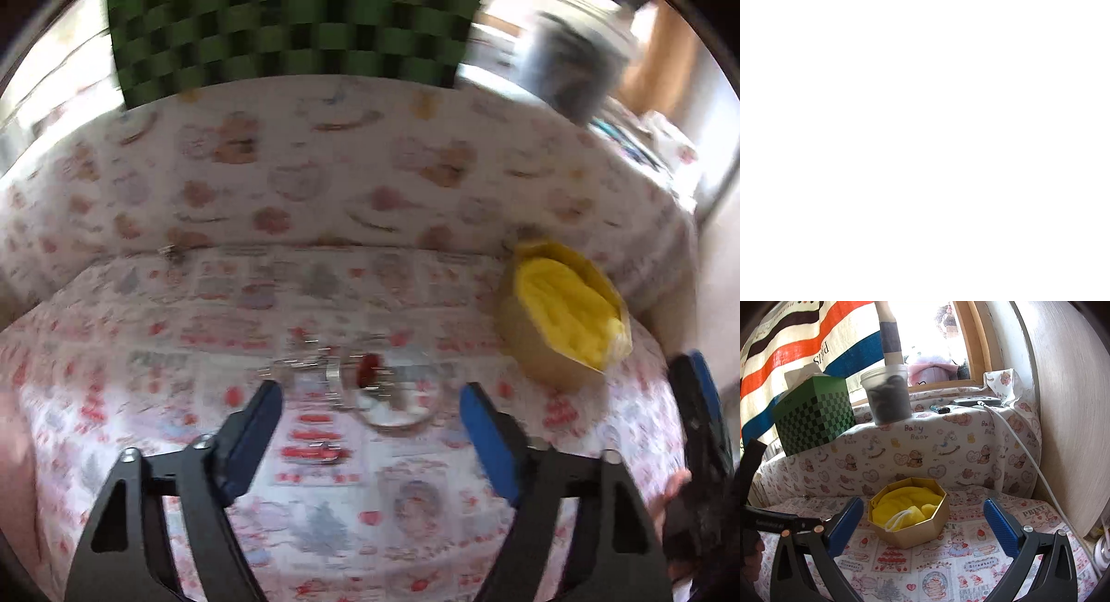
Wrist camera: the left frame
1. Please report the distance between the lens and pixel 143,250.
7 inches
2. Please identify which of the red stone at 365,375 and pixel 409,264 is nearest the camera.
The red stone at 365,375
3. What is the distance between the camera and pixel 486,210?
8 inches
